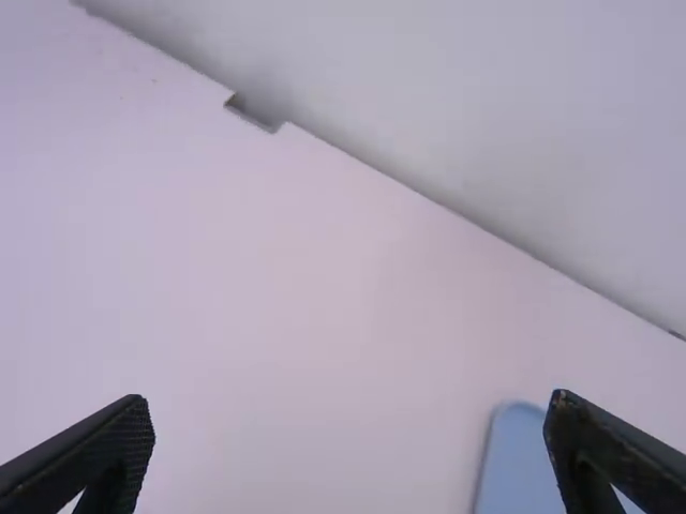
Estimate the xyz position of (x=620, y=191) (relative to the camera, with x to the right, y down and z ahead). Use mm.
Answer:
(272, -70, 411)

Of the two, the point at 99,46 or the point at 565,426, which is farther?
the point at 99,46

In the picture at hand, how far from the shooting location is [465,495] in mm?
333

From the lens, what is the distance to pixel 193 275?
354mm

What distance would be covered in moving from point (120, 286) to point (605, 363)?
1.554ft

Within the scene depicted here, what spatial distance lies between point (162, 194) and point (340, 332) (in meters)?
0.205

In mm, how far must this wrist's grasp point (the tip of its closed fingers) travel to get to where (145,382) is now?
261

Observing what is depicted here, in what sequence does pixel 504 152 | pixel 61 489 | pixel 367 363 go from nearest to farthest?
pixel 61 489
pixel 367 363
pixel 504 152

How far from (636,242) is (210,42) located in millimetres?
516

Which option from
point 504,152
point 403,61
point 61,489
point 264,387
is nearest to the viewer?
point 61,489

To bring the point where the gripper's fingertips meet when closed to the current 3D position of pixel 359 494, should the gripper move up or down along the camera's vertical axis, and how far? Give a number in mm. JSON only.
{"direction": "down", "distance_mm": 138}

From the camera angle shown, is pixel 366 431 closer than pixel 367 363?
Yes

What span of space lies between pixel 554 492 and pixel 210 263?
1.152 feet

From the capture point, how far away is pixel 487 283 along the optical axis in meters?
0.446

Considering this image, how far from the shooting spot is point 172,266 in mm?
353

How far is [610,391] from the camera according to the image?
42.4cm

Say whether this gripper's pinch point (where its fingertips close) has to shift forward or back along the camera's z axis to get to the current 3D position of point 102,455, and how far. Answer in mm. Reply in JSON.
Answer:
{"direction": "back", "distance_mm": 18}

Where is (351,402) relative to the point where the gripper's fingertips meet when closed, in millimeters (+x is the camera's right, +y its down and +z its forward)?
(5, 80, 248)

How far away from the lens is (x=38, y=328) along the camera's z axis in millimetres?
301

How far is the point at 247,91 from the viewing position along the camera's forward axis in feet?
1.635

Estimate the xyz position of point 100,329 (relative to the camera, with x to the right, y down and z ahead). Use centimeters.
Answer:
(-18.3, 5.0, 31.3)

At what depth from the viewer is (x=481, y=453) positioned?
0.353 m

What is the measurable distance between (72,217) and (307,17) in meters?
0.282

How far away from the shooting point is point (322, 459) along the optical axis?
315mm

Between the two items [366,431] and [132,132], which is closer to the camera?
[366,431]

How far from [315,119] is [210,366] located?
12.10 inches

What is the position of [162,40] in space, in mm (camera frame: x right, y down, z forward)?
(-215, -263, 493)
